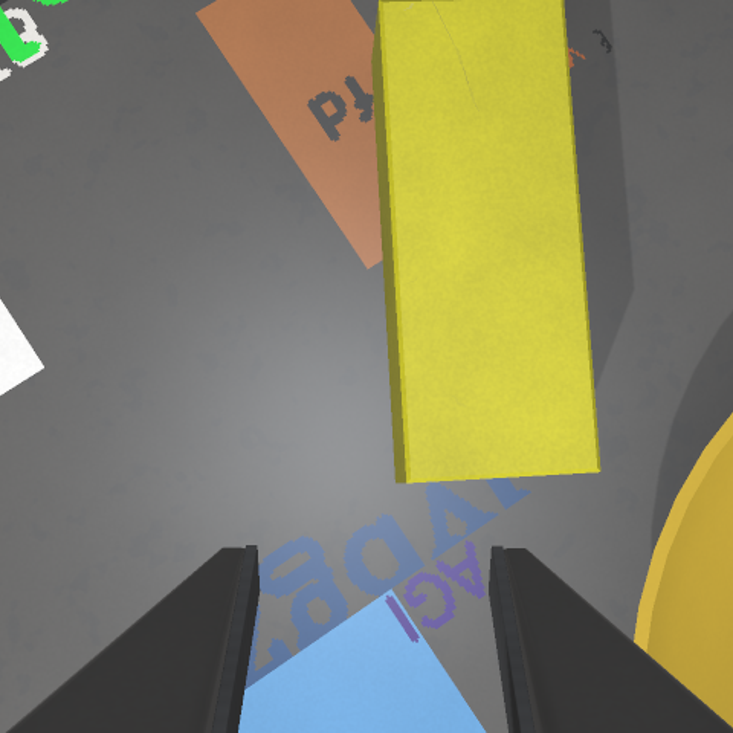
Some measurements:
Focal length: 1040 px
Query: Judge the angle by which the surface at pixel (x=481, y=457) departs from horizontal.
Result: 0°.
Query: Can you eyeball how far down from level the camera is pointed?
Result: 83°.
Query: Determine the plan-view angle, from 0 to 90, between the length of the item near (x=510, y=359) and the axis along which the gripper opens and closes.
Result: 87°.
